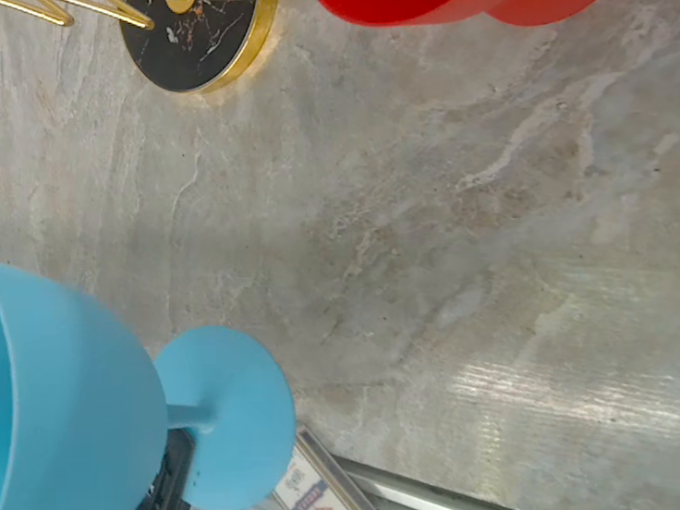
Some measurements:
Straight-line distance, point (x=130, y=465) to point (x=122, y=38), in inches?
The distance is about 18.8 in.
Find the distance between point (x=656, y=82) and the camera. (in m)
It's roughly 0.389 m from the lens.
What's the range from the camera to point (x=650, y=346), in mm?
It's about 415 mm away.
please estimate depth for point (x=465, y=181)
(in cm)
44.0 cm, roughly.
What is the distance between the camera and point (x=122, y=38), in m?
Around 0.551 m.
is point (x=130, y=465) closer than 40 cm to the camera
yes
